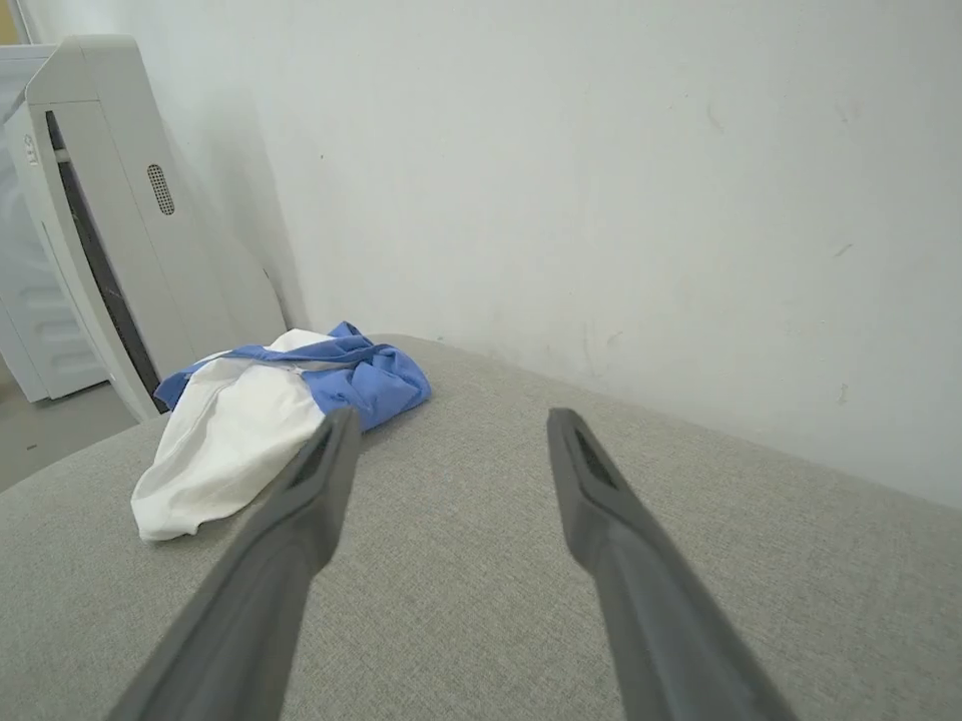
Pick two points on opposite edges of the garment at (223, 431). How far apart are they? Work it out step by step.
Real span ~ 21.1 cm
Opposite edges: (136, 483), (373, 343)
Apparent span = sqrt((373 - 136)**2 + (483 - 343)**2) = 275 px
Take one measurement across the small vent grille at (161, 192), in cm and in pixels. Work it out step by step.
Real span ~ 8.5 cm
Opposite edges: (152, 165), (169, 214)
Apparent span = sqrt((169 - 152)**2 + (214 - 165)**2) = 52 px
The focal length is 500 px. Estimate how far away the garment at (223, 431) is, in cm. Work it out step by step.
Distance from the camera = focal length * real span / apparent span = 500 * 21.1 / 275 = 38.4 cm
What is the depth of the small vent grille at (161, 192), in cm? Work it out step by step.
Distance from the camera = focal length * real span / apparent span = 500 * 8.5 / 52 = 81.7 cm
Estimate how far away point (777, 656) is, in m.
0.209
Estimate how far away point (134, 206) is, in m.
0.840
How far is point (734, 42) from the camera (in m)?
0.388
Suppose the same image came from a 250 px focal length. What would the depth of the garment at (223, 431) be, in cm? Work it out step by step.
Distance from the camera = focal length * real span / apparent span = 250 * 21.1 / 275 = 19.2 cm
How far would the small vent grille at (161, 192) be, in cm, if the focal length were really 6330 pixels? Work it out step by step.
Distance from the camera = focal length * real span / apparent span = 6330 * 8.5 / 52 = 1034.7 cm
